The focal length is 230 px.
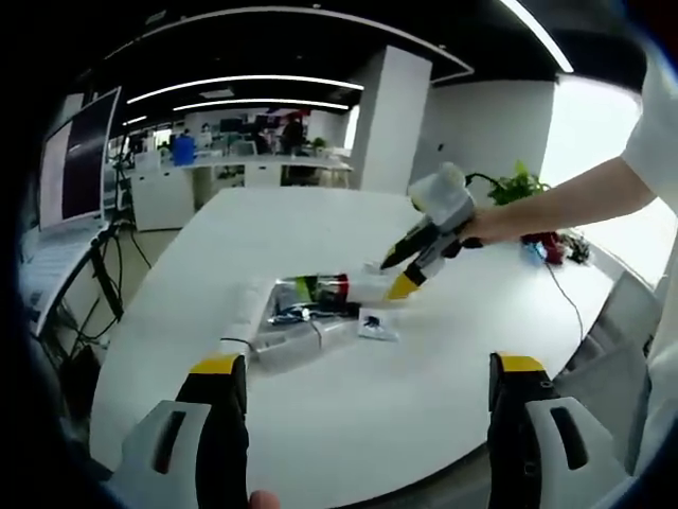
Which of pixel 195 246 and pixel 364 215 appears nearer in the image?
pixel 195 246

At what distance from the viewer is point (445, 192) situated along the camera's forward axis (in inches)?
10.12

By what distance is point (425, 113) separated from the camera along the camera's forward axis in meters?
3.099

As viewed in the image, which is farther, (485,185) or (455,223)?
(485,185)

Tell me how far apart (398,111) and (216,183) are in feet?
10.834

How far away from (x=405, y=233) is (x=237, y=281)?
0.510 m

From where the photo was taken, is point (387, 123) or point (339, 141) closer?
point (387, 123)

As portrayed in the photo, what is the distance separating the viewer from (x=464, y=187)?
10.00 inches

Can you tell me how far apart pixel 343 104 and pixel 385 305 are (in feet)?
19.727

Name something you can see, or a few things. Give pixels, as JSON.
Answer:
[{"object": "monitor", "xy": [78, 159]}]

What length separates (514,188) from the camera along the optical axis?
0.842 m

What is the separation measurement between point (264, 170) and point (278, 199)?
5.078 ft

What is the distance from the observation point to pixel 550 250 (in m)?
0.738

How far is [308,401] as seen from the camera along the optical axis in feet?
0.661

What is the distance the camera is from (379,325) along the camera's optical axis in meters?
0.323

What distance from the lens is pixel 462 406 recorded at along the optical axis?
0.211 metres

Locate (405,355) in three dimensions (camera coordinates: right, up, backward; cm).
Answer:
(5.9, -12.7, -28.1)

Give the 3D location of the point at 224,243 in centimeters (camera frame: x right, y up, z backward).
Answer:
(-32.6, 4.3, -46.0)
